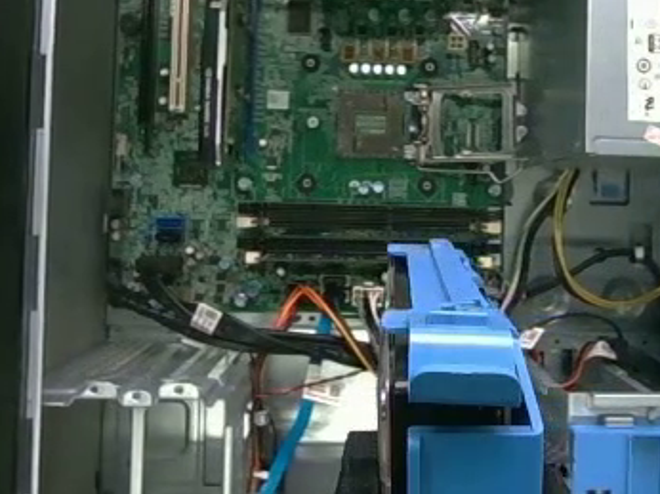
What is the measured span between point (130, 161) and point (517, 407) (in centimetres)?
39.5

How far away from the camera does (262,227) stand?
46.9cm

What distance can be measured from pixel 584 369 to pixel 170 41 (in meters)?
0.313

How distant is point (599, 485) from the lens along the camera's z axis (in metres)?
0.323

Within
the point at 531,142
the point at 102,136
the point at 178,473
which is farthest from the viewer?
the point at 178,473

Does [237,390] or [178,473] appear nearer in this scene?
[237,390]

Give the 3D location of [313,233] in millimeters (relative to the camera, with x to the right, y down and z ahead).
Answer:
(-9, -9, 470)

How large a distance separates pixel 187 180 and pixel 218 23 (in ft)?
0.363

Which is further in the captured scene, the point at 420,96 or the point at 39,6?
the point at 420,96

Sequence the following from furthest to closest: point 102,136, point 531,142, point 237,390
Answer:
point 102,136
point 531,142
point 237,390

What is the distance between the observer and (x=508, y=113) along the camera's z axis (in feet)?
1.451

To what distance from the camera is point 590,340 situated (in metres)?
0.470

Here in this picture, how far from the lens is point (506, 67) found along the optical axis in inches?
18.30

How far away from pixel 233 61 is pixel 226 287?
143mm

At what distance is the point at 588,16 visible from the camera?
1.065 feet

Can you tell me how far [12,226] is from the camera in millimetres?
323

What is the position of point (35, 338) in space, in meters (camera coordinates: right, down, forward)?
(-0.122, 0.037, 0.330)

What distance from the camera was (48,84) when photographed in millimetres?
322

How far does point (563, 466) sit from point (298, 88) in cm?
26.9

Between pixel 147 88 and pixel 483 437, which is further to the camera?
pixel 147 88

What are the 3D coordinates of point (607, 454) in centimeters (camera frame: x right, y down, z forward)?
(11.9, 8.9, 32.3)

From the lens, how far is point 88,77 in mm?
425

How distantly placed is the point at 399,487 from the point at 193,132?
382 mm
